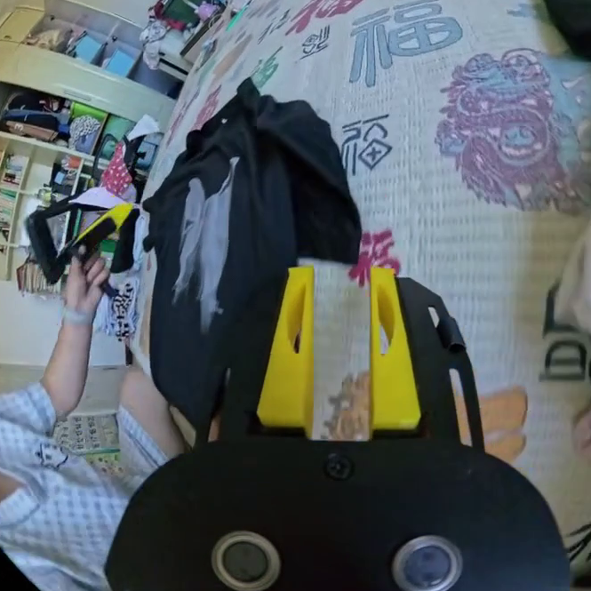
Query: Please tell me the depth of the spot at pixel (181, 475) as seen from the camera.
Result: It's about 4.7 centimeters away.
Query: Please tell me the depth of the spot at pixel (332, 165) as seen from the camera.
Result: It's about 21.0 centimeters away.
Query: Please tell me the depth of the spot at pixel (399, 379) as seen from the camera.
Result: It's about 6.7 centimeters away.
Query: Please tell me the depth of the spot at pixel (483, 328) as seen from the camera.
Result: It's about 13.5 centimeters away.
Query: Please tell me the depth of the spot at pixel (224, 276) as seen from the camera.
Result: It's about 33.7 centimeters away.
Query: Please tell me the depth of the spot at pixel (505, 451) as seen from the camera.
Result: It's about 11.5 centimeters away.
